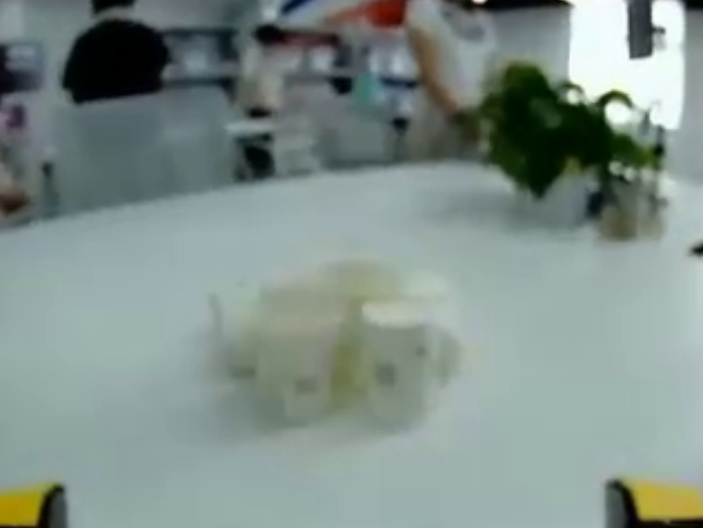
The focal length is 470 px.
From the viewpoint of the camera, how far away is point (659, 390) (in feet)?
1.19

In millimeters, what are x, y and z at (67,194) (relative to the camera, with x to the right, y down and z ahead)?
(-647, -166, 943)

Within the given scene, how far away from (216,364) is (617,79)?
19.569 feet

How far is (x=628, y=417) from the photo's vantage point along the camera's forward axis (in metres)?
0.33

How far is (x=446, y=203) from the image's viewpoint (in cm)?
99.1

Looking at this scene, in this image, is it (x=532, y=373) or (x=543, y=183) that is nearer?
(x=532, y=373)

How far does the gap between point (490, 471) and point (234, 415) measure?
195 mm

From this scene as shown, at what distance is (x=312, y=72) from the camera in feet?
15.36

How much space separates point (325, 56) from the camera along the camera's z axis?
16.186ft

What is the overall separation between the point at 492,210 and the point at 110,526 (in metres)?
0.88

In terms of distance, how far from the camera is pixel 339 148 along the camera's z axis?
3087mm

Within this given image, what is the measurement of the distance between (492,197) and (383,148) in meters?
2.26

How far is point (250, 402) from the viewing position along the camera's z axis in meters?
0.36

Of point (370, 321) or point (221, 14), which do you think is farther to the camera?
point (221, 14)

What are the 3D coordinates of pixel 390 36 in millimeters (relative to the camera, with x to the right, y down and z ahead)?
(485, -2667, 5129)

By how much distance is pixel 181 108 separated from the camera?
3.518 feet

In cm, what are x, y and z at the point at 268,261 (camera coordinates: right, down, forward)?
(-11.6, -0.3, 65.8)

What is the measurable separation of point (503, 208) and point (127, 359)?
0.81m

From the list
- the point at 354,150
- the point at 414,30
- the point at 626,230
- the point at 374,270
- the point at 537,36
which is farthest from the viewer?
the point at 537,36

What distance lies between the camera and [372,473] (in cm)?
29.2

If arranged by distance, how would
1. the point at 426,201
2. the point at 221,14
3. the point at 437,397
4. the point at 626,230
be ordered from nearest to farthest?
the point at 437,397, the point at 626,230, the point at 426,201, the point at 221,14

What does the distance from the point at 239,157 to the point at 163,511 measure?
9.324 ft

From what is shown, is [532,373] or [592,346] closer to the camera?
[532,373]
